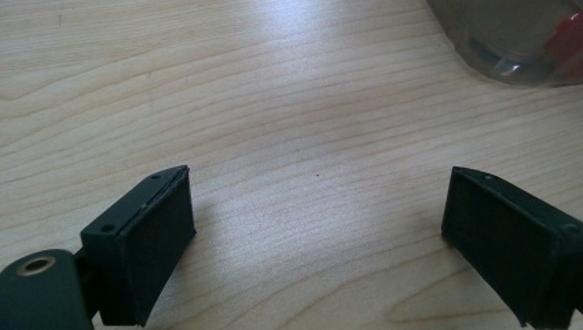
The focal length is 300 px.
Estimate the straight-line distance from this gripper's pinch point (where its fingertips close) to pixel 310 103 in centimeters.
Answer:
3.5

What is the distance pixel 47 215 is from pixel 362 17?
16.0 cm

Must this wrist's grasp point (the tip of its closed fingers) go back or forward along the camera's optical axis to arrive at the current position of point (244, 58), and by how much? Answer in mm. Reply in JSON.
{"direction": "forward", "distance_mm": 24}

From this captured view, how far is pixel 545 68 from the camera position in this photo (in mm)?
127

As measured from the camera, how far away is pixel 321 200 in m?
0.10

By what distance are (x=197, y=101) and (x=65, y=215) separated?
0.208 ft

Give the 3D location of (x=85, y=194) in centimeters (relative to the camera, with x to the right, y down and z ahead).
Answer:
(-7.4, 1.1, 10.6)

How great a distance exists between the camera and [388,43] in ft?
0.47

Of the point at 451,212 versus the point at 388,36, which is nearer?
the point at 451,212

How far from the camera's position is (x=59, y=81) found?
0.13m

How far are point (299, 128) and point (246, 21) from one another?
0.07m

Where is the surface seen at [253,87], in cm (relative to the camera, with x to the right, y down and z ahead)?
(-1.6, -3.4, 12.9)

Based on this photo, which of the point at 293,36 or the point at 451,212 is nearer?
the point at 451,212

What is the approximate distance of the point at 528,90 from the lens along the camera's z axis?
0.423ft

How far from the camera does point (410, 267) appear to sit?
0.10 metres

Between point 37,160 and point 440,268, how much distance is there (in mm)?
149

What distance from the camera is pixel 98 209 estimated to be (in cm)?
10.4

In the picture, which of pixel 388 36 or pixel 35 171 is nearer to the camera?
pixel 35 171

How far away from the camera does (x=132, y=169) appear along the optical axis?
0.11 meters

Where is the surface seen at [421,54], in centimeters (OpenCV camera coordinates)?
(6.1, -5.2, 13.9)

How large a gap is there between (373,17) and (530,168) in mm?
99

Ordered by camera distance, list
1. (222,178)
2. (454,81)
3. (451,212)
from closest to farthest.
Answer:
(451,212), (222,178), (454,81)

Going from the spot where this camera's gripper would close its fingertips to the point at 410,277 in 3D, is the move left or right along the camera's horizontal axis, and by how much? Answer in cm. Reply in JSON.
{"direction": "right", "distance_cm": 2.8}

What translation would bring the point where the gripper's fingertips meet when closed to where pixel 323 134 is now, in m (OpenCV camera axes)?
(0.003, -0.020, 0.005)

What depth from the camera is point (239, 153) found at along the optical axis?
0.375ft

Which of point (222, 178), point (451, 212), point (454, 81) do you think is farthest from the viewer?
point (454, 81)

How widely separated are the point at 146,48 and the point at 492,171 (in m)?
0.16
